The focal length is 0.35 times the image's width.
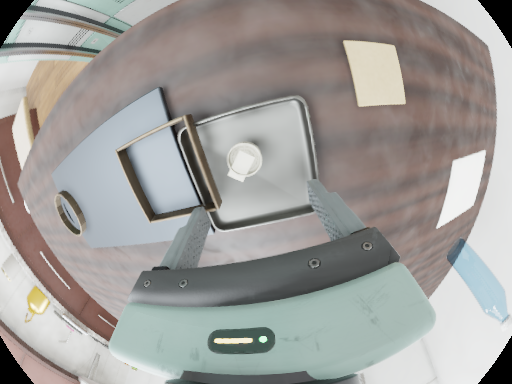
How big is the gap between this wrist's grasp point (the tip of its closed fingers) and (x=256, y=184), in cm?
2.1

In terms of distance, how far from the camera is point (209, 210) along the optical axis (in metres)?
0.155

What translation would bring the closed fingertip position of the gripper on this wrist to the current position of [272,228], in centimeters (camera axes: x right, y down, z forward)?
(1.8, 3.0, 3.8)

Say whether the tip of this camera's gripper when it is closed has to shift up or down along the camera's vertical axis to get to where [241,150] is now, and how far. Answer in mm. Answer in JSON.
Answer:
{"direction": "up", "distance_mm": 43}

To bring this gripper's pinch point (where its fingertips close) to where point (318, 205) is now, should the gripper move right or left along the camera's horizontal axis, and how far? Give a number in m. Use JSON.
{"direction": "right", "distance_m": 0.044}

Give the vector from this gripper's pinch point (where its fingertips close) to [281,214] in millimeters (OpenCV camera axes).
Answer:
(25, 12, 22)

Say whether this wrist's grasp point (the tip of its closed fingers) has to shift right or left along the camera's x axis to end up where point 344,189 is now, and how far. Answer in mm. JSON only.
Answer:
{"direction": "right", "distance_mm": 92}

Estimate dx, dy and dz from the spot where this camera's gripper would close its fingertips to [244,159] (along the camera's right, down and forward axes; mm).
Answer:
(-9, -36, -14)

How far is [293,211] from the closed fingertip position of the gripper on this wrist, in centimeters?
4.4

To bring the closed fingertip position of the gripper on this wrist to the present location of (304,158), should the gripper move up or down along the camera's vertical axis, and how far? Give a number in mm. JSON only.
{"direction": "up", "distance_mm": 40}

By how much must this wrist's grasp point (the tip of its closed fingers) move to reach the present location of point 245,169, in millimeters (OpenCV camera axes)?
(-9, -28, -10)

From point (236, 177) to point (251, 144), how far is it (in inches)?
1.21

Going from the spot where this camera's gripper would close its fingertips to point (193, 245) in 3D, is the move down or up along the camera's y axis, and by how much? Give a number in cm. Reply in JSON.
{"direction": "down", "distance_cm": 2.8}

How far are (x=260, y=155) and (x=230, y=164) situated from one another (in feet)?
0.085

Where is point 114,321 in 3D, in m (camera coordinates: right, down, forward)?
(-1.745, 1.597, 1.250)

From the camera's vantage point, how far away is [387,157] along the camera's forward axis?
15.1cm

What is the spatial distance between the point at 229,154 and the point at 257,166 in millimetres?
25

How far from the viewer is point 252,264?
0.062 m

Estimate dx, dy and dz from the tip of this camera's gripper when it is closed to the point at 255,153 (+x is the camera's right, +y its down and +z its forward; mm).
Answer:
(0, -41, -14)

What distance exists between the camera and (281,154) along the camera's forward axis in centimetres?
15.2
